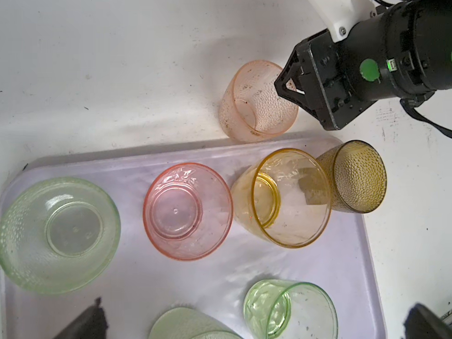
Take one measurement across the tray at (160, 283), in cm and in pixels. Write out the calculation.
Actual span ≈ 39.0 cm
Edges: (3, 309), (374, 271)
Span in the image = √((374 - 3)² + (309 - 271)²) = 373 px
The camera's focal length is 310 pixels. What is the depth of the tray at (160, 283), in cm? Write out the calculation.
Distance from the camera = focal length · actual span / span in the image = 310 · 39.0 / 373 = 32.4 cm
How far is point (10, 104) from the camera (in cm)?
28.3
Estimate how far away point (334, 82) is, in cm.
23.2
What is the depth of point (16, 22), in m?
0.298
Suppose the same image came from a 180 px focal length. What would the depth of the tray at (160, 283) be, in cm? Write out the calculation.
Distance from the camera = focal length · actual span / span in the image = 180 · 39.0 / 373 = 18.8 cm
